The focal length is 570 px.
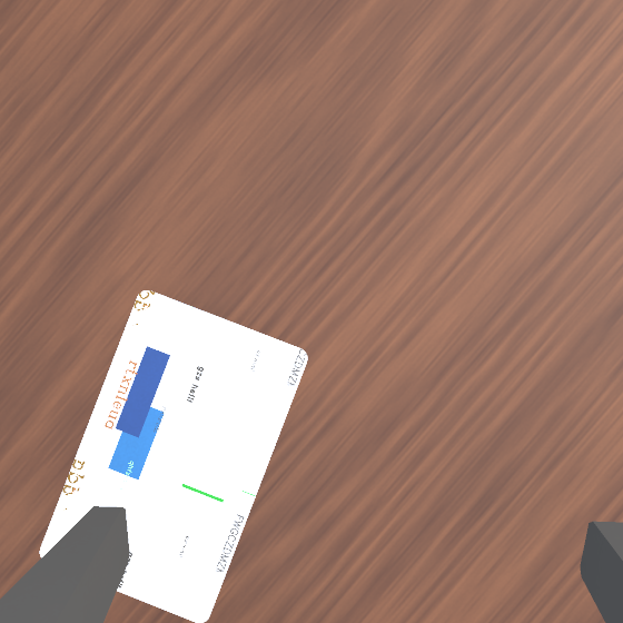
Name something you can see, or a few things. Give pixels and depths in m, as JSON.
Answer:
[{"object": "card", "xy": [180, 447], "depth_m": 0.168}]

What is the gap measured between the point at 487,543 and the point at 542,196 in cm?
10.3

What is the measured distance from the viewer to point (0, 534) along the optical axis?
17.0cm

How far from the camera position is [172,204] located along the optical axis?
0.170 metres

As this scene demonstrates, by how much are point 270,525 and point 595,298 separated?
11.6 cm

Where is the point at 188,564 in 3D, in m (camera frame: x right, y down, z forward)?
(-0.036, 0.074, 0.167)

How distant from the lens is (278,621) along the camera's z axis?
167 millimetres

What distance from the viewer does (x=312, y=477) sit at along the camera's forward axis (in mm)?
168

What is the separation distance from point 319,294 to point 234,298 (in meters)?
0.025

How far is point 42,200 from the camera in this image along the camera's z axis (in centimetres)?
17.1

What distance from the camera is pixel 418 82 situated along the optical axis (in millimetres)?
169

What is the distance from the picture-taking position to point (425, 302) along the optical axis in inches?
6.61

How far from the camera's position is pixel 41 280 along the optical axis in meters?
0.171

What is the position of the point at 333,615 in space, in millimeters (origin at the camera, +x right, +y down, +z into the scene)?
(6, 89, 167)

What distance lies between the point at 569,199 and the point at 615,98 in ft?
0.108
